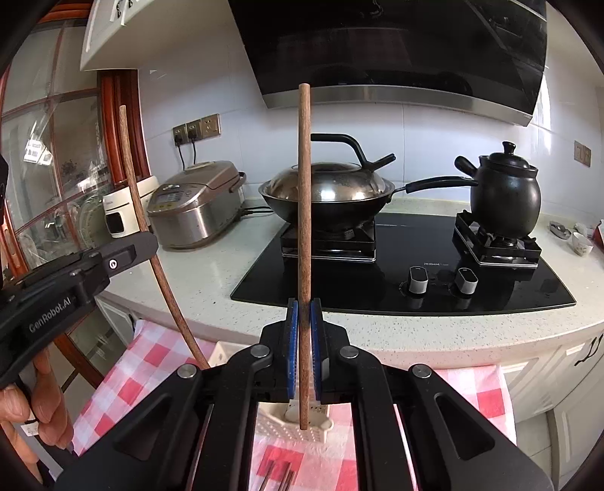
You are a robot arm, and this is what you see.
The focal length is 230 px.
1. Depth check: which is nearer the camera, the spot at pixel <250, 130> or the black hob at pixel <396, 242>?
black hob at pixel <396, 242>
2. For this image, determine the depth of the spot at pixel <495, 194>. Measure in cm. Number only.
38.3
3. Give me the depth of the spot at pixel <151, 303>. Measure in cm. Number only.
42.9
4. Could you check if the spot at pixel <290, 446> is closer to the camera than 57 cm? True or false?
True.
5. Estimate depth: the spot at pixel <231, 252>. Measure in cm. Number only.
59.7
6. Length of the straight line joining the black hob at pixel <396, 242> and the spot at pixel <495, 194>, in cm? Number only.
28.4
